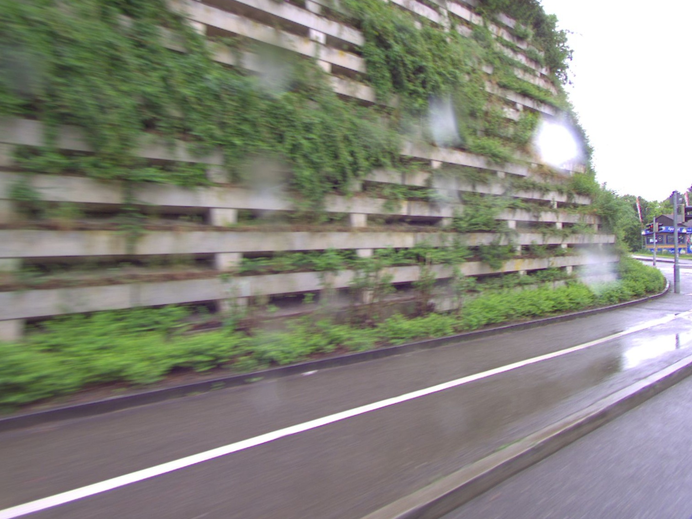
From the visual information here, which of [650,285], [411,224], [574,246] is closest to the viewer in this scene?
[411,224]

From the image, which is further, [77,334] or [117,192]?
[117,192]

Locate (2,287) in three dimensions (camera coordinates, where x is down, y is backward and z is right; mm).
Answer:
(264, -4692, -3366)

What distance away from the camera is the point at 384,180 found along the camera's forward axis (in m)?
8.29

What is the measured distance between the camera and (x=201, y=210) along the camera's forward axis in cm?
631

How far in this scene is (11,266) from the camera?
15.7 ft

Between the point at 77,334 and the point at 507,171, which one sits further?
the point at 507,171

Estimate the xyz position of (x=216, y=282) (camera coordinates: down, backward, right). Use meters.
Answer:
(0.28, -5.89, -1.64)

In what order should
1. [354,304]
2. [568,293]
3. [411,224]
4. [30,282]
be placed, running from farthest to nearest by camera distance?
[568,293] → [411,224] → [354,304] → [30,282]

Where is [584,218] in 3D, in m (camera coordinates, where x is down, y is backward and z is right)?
(-1.14, -12.93, 7.02)

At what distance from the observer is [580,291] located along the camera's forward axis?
34.2 ft

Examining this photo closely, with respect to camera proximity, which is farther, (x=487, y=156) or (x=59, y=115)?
(x=487, y=156)

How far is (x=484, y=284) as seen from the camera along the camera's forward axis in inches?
375

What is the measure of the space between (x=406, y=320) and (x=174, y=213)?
11.9ft

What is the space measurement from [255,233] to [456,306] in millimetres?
3782

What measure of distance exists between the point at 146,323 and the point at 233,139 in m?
2.57

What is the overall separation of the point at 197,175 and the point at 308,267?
6.46ft

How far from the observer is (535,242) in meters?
10.7

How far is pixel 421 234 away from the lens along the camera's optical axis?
8489 mm

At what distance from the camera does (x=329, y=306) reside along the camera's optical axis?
6838 mm

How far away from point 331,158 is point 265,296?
8.66 ft

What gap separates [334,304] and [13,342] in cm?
397

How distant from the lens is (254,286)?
6.26 metres
